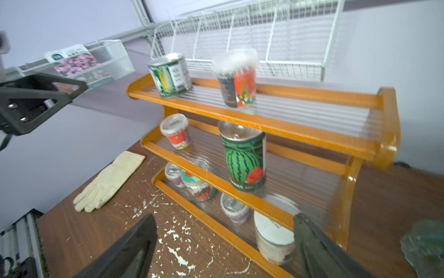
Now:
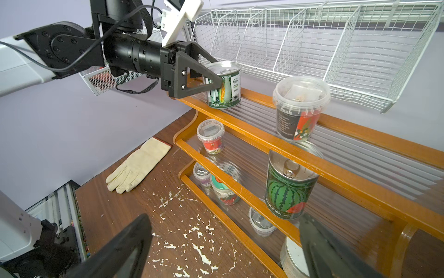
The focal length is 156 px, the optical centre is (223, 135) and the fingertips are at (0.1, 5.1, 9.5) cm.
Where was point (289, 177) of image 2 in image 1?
[235, 139]
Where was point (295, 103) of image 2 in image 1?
[228, 67]
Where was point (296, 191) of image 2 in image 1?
[245, 154]
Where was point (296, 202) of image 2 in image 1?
[251, 168]
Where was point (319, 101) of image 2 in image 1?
[246, 61]
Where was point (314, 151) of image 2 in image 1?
[256, 113]
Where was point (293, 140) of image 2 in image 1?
[238, 108]
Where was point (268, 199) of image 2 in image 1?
[229, 175]
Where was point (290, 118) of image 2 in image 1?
[227, 83]
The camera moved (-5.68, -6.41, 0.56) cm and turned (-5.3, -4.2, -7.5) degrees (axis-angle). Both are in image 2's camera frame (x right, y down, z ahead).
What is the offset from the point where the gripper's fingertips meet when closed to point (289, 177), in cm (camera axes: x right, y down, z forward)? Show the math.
In image 1: (235, 139)
Lens distortion: small
With the camera's turn undone = (235, 139) rotated by (5.3, 4.2, 7.5) degrees = (247, 127)
Disparity in y = 127 − 177 = -50 px
Pixels from centre = 127 − 135 = -8 px
Depth = (focal length × move down − pixels from centre × move ahead) ÷ disparity = (156 × (-6.41) − (-8) × 0.56) ÷ (-50) = (-999.96 − (-4.48)) ÷ (-50) = -995.48 ÷ (-50) = 19.9 cm
Right of the camera ≈ 8.5 cm
Down from the camera ≈ 5.1 cm
From the fingertips = (right, down, depth) − fingertips = (8.5, 5.1, 19.9) − (0.1, 5.1, 9.5) = (8.4, 0.0, 10.4) cm
Between the fingers? no
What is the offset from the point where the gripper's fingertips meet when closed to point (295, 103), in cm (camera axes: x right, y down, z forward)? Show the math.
In image 1: (228, 67)
Lens distortion: small
With the camera's turn undone = (228, 67) rotated by (5.3, 4.2, 7.5) degrees = (250, 51)
Disparity in y = 51 − 103 = -52 px
Pixels from centre = 51 − 135 = -84 px
Depth = (focal length × move down − pixels from centre × move ahead) ÷ disparity = (156 × (-6.41) − (-84) × 0.56) ÷ (-52) = (-999.96 − (-47.04)) ÷ (-52) = -952.92 ÷ (-52) = 18.3 cm
Right of the camera ≈ 8.6 cm
Down from the camera ≈ -3.4 cm
From the fingertips = (right, down, depth) − fingertips = (8.6, -3.4, 18.3) − (0.1, 5.1, 9.5) = (8.5, -8.5, 8.8) cm
Between the fingers? no
